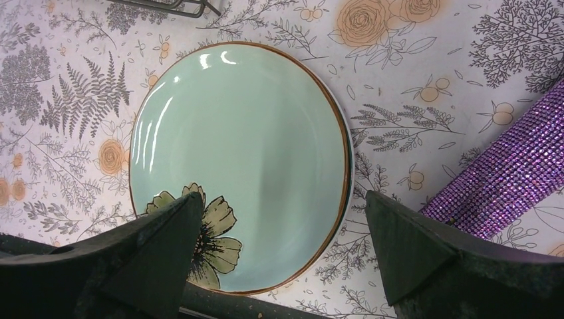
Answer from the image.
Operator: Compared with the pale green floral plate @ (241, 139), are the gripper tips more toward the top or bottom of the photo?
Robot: Bottom
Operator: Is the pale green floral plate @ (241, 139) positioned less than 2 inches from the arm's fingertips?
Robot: No
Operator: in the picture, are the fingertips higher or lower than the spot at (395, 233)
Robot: Higher
